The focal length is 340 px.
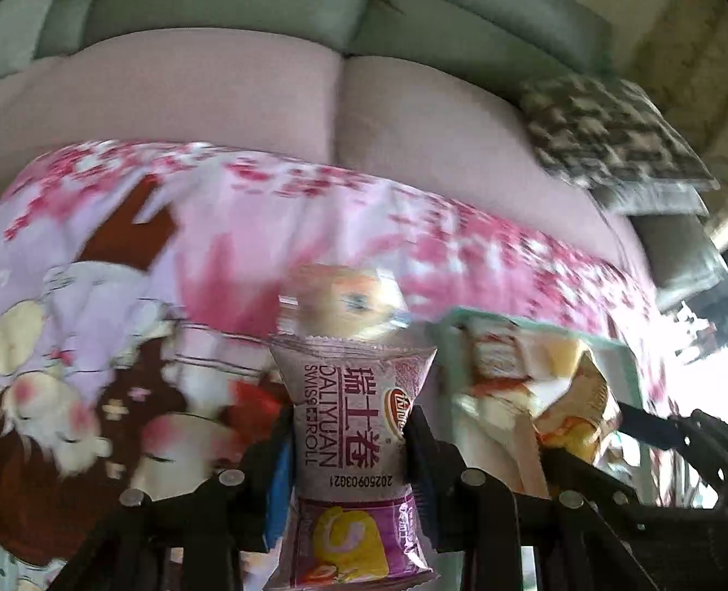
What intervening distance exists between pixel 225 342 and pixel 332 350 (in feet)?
0.417

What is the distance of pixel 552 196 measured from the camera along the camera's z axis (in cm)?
48.5

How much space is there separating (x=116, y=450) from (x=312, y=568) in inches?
6.50

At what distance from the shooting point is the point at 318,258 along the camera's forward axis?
0.275 m

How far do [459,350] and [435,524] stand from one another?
185 mm

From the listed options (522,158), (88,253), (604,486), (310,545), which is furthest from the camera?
(522,158)

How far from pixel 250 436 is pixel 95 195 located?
266mm

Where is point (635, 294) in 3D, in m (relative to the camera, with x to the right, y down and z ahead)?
(0.490, -0.018, 0.458)

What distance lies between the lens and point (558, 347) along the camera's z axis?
0.949ft

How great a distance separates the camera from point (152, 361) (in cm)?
18.9

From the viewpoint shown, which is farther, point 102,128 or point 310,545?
point 102,128

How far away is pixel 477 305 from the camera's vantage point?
30.5 centimetres

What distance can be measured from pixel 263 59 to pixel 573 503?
27.48 inches

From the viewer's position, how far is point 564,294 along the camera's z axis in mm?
367

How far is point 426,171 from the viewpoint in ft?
1.362

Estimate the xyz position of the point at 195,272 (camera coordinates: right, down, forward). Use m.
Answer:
(-0.125, -0.020, 0.229)

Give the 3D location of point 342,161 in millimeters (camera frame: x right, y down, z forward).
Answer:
(-27, -178, 421)

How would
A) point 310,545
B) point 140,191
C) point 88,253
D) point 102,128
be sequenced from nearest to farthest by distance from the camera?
point 310,545, point 88,253, point 140,191, point 102,128

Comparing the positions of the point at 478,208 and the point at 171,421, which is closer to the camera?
the point at 171,421

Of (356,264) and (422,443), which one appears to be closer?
(422,443)

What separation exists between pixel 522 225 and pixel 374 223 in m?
0.232

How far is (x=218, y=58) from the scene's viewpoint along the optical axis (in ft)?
1.492

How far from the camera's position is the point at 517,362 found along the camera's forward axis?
22.9 cm
